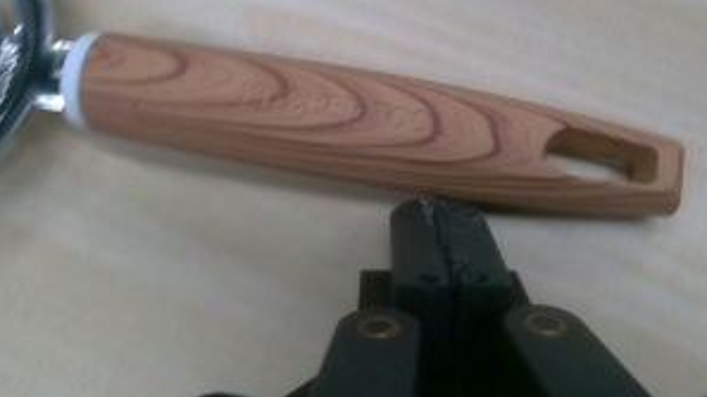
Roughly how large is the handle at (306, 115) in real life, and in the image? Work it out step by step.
Real size ≈ 14.2 cm
Opposite edges: (66, 73), (680, 182)
Size in pixels = √((680 − 66)² + (182 − 73)²) = 624 px
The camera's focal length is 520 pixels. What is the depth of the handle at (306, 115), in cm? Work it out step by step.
Depth = focal length × real size ÷ size in pixels = 520 × 14.2 ÷ 624 = 11.8 cm
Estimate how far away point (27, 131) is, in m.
0.130
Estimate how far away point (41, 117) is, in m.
0.130
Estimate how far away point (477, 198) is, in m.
0.102
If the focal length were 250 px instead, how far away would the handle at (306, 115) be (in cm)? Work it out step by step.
Depth = focal length × real size ÷ size in pixels = 250 × 14.2 ÷ 624 = 5.7 cm
